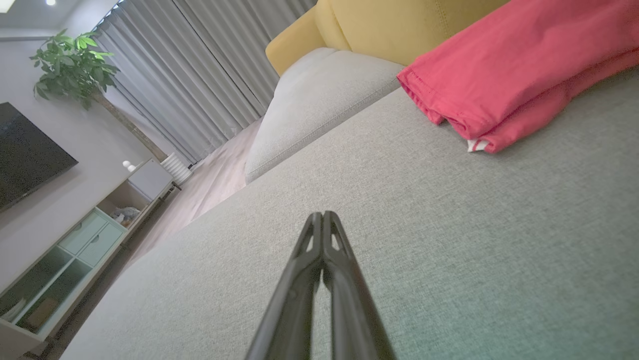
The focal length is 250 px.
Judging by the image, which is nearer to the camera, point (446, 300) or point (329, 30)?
point (446, 300)

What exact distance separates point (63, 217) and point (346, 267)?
2945mm

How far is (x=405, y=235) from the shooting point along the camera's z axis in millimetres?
183

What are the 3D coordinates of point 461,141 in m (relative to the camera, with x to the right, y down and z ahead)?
(0.126, -0.052, 0.217)

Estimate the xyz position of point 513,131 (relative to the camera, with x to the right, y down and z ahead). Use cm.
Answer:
(14.1, -4.9, 17.4)

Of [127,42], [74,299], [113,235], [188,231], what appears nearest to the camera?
[188,231]

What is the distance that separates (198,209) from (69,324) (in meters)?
1.193

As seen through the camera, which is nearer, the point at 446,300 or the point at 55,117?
the point at 446,300

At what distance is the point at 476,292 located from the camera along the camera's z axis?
13.7 cm

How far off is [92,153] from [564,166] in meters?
3.560

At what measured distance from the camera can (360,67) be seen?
757mm

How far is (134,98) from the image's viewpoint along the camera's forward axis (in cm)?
339.9

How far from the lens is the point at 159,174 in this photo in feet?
9.178

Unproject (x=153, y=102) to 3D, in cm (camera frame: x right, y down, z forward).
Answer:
(-239.0, -138.6, 345.1)

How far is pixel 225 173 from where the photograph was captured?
7.585ft

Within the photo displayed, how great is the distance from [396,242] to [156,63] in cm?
418.5

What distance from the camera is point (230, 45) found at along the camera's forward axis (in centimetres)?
316.0

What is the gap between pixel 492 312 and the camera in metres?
0.127

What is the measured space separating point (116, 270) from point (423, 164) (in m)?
2.622

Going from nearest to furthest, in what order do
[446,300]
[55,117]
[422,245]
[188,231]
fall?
[446,300] → [422,245] → [188,231] → [55,117]

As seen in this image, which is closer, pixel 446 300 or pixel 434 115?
pixel 446 300

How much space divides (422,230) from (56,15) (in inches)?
183.29

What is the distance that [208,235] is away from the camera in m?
0.380
